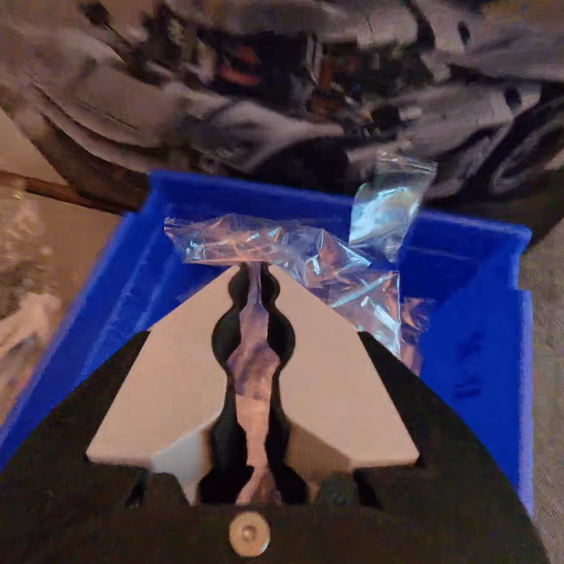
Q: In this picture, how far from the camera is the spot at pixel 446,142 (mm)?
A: 163mm
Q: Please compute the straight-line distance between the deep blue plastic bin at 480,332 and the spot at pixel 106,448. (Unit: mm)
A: 181mm
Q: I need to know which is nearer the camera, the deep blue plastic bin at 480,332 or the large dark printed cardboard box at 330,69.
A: the large dark printed cardboard box
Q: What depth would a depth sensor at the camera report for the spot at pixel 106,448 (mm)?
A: 60mm
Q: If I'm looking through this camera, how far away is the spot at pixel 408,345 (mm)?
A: 231mm
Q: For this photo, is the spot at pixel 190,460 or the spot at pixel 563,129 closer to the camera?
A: the spot at pixel 190,460
